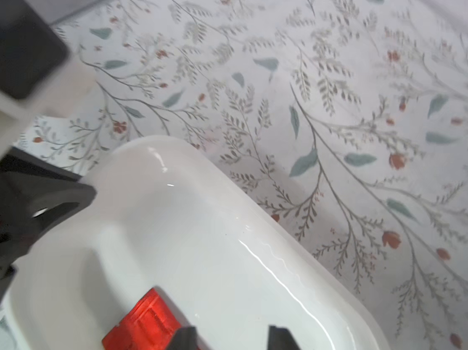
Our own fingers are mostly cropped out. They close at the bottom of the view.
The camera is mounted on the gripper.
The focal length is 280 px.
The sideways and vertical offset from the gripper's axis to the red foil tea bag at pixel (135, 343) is 0.077 metres left and 0.115 metres down.
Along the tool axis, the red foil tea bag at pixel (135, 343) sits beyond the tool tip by 0.083 metres.
